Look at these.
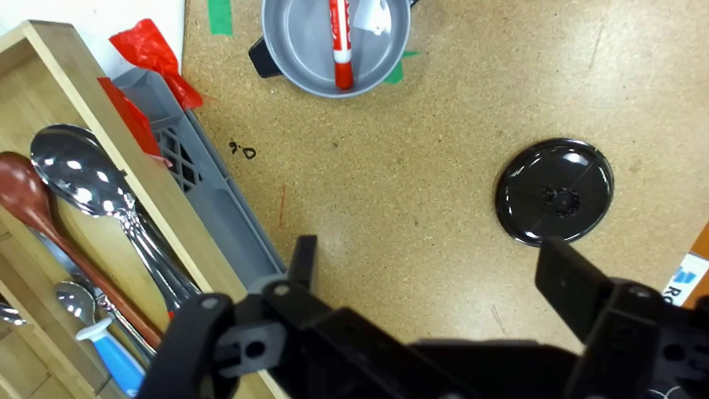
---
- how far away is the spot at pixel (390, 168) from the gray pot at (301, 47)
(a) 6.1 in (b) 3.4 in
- (a) 6.1 in
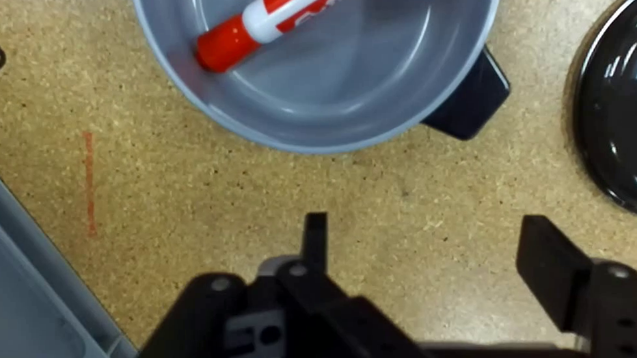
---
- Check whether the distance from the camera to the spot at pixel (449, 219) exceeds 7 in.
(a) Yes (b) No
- (a) Yes
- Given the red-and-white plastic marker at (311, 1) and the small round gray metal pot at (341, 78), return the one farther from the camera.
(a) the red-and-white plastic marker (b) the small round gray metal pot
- (b) the small round gray metal pot
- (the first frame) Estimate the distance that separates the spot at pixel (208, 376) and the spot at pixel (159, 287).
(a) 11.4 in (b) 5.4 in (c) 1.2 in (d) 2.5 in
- (a) 11.4 in
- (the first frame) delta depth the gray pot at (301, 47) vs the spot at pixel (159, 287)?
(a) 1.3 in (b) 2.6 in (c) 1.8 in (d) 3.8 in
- (b) 2.6 in
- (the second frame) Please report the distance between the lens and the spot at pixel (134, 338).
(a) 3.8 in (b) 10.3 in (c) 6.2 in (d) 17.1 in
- (b) 10.3 in
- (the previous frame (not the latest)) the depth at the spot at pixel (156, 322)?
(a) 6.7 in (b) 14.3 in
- (b) 14.3 in
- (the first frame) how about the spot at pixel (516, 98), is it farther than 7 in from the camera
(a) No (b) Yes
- (b) Yes
